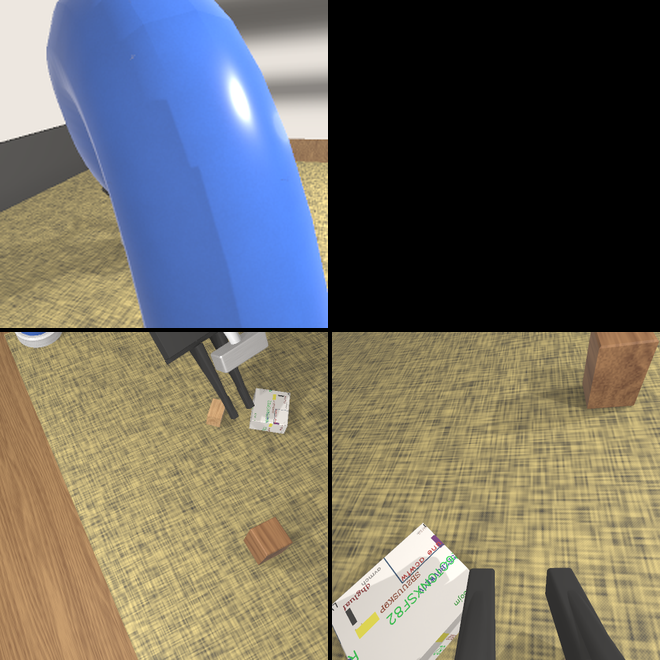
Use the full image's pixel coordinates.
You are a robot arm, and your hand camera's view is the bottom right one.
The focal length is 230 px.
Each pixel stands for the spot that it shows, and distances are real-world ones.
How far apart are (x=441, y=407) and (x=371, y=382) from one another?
0.435ft

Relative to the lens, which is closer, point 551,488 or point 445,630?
point 445,630

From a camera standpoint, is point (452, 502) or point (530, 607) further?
point (452, 502)

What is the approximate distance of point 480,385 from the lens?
0.255 metres

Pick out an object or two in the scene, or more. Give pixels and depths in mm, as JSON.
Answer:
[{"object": "block", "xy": [616, 367], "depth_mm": 172}, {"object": "box", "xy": [404, 603], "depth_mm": 116}]

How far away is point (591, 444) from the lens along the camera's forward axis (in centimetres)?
18.3

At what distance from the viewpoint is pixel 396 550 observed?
0.437ft

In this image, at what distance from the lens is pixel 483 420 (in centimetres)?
22.1

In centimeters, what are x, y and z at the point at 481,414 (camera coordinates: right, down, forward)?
(-1.4, -8.2, 22.7)

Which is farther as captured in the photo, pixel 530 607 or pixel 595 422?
pixel 595 422

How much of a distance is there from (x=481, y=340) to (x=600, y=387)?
210 millimetres

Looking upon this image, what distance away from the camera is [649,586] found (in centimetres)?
12.3

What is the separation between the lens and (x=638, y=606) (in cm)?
11.9

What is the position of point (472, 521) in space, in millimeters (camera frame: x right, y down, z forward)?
(-17, 19, 162)

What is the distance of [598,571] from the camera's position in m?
0.131

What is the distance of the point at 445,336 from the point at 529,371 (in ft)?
0.580

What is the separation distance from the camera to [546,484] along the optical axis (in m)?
0.169

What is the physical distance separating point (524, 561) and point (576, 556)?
0.032 metres
